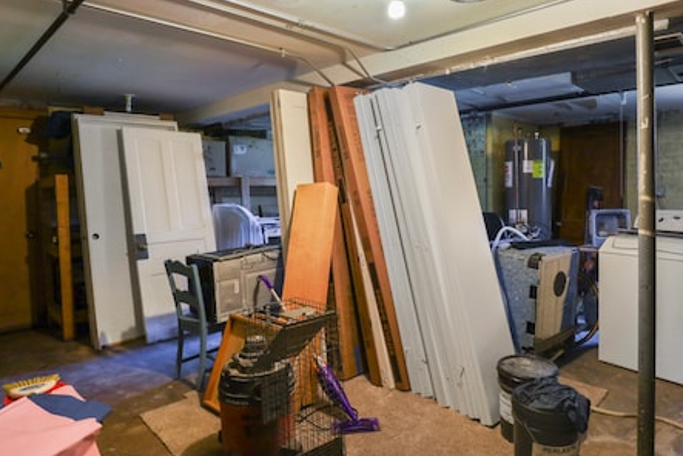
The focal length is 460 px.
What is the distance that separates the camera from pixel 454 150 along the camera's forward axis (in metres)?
2.89

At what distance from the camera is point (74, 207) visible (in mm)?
4722

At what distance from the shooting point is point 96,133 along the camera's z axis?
4.33m

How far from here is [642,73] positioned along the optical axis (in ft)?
6.43

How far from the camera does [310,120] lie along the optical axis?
3.45m

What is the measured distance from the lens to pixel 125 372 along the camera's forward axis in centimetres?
368

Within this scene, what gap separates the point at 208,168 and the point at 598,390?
4792 mm

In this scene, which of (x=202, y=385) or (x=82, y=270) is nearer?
(x=202, y=385)

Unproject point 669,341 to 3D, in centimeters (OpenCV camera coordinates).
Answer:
(219, 75, 290)

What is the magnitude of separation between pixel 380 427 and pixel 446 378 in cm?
50

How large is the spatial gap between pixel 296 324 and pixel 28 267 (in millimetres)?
4106

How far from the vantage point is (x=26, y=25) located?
2.79 m

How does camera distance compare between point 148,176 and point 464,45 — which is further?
point 148,176

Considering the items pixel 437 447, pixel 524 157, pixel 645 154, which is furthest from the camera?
pixel 524 157

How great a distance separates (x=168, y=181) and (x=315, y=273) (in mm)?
2176

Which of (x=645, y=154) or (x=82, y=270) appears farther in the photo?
(x=82, y=270)

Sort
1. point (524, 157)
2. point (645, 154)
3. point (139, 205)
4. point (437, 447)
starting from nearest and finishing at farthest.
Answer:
point (645, 154) → point (437, 447) → point (139, 205) → point (524, 157)

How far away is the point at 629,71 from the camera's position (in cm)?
287

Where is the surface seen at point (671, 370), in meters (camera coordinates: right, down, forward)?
(2.21, 0.95, 2.93)

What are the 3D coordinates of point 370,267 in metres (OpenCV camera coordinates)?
(0.21, 0.26, 3.18)

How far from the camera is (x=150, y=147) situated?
4.39 m

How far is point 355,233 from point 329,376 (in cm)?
97

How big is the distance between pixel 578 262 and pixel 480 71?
1757 millimetres
